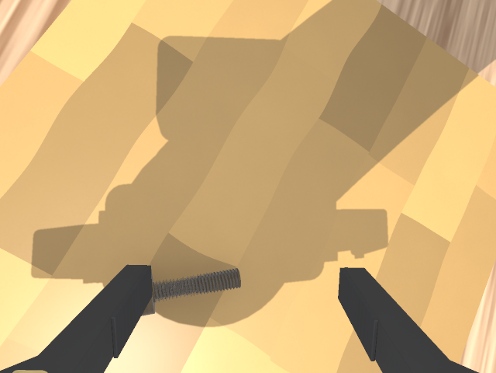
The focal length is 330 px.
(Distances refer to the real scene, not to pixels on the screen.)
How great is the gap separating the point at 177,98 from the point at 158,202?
0.149 ft

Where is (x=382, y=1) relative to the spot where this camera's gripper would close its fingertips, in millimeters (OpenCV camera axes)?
(72, -130, 64)

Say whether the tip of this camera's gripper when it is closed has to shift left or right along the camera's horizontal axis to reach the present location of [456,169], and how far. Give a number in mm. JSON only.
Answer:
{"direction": "right", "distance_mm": 107}

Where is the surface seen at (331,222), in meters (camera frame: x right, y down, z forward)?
(0.038, 0.016, 0.152)

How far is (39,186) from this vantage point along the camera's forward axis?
0.127 meters

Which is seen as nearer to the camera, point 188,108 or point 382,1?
point 188,108

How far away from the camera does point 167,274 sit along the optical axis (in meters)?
0.133

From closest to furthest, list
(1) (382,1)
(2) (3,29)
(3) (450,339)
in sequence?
(2) (3,29)
(3) (450,339)
(1) (382,1)

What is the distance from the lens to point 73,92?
0.442 feet

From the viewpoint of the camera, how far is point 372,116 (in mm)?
164

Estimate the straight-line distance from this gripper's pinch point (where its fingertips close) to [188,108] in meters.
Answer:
0.077

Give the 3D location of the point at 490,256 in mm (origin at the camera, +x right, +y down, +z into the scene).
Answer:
(122, 35, 168)

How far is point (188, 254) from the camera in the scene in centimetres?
13.6

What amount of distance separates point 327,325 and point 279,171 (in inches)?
2.75

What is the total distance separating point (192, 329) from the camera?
13.3 centimetres

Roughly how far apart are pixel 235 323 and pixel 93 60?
12.3 cm

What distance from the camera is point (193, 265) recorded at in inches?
5.36

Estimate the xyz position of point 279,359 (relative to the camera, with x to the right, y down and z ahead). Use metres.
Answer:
(0.013, 0.072, 0.139)

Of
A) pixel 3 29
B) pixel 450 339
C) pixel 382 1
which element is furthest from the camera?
pixel 382 1

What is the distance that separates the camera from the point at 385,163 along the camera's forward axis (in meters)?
0.162

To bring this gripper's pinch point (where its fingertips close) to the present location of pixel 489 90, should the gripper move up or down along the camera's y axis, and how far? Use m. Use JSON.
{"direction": "up", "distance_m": 0.085}

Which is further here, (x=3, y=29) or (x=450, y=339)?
(x=450, y=339)

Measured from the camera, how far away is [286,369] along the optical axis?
13.9 centimetres

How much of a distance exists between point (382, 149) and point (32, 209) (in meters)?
0.153

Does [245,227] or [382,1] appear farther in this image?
[382,1]

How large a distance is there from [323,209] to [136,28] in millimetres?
114
